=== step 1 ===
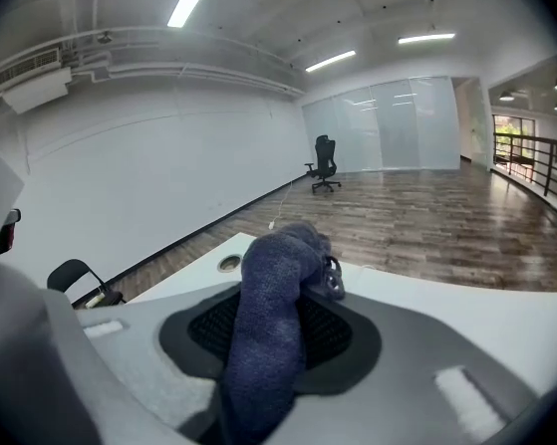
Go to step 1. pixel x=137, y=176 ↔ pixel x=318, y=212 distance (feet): 8.9
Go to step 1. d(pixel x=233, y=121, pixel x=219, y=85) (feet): 2.7
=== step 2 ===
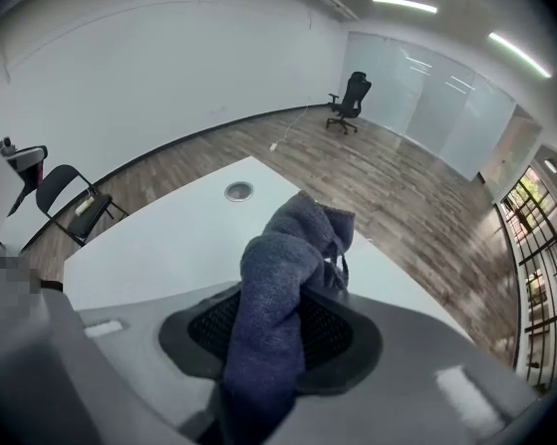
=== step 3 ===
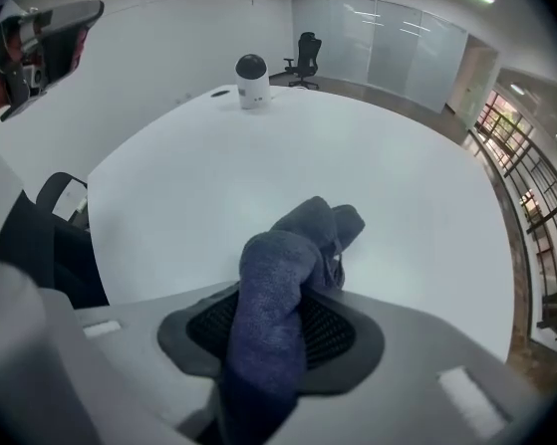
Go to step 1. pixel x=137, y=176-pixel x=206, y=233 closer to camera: pixel x=137, y=176
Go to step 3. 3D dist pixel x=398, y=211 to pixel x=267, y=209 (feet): 0.4
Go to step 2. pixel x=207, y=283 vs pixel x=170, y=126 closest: pixel x=207, y=283
